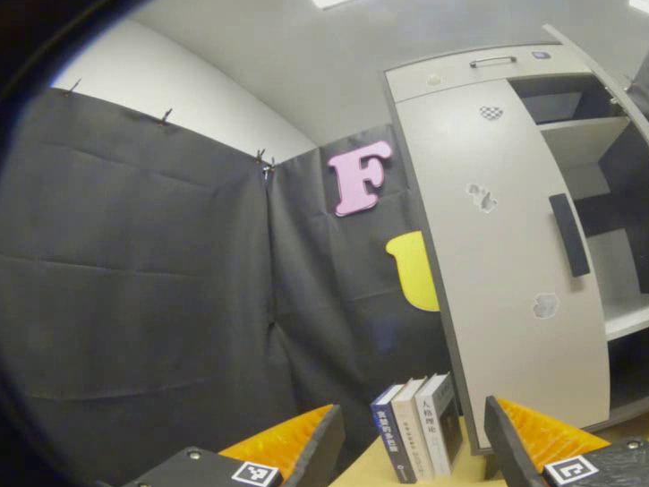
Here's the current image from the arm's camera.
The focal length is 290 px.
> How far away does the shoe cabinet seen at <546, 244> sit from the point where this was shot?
34.5 cm
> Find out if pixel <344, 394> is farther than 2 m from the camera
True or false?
false
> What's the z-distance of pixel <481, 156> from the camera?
43.7 cm
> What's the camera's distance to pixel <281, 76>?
205.7 cm
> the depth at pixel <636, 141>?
28.7 cm
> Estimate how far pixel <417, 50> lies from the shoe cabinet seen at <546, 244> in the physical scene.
227.2 cm
